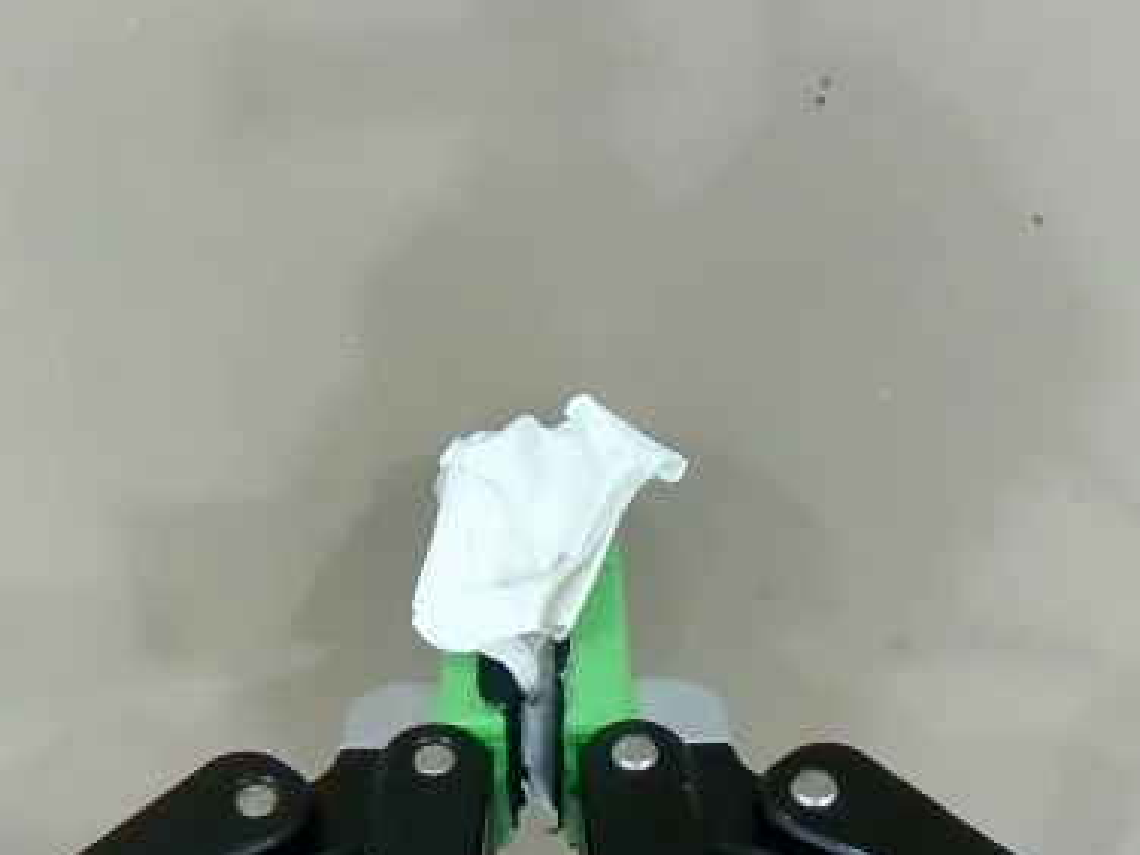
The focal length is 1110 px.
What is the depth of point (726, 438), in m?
0.157
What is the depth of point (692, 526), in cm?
16.0
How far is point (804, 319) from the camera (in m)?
0.153
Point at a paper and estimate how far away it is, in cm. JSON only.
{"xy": [535, 495], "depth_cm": 12.8}
